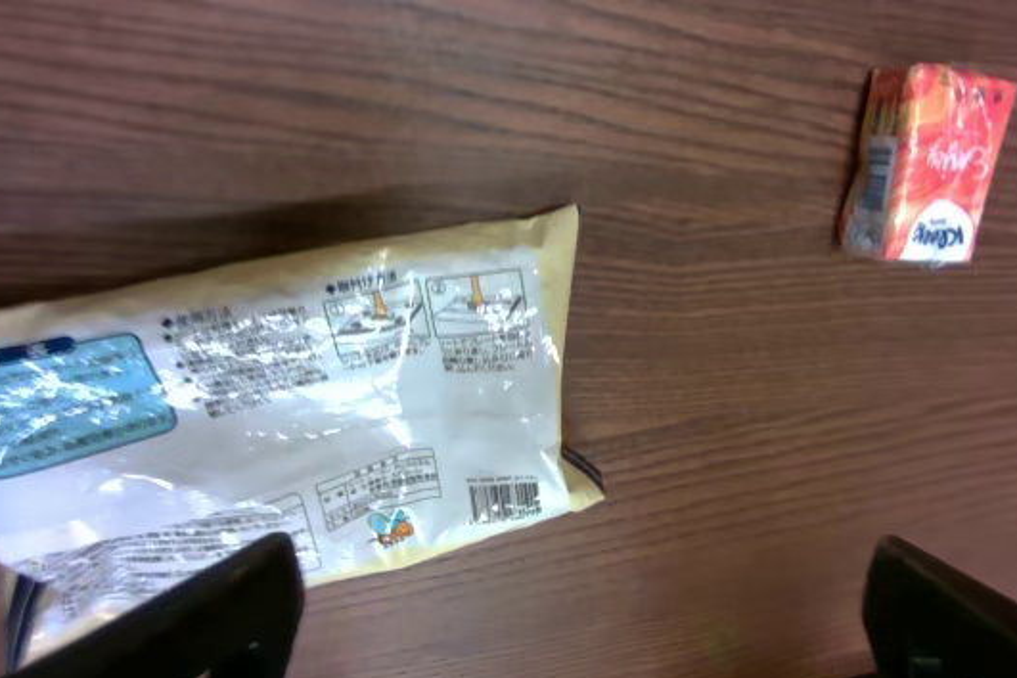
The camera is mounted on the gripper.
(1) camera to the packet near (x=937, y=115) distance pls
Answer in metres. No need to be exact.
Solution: The packet near (x=937, y=115) sits about 0.24m away.
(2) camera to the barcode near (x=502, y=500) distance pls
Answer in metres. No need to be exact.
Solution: The barcode near (x=502, y=500) sits about 0.23m away.
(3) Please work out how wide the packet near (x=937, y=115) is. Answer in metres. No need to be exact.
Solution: Roughly 0.05m.
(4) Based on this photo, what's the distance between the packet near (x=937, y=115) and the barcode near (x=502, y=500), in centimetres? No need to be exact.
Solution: Approximately 22cm.
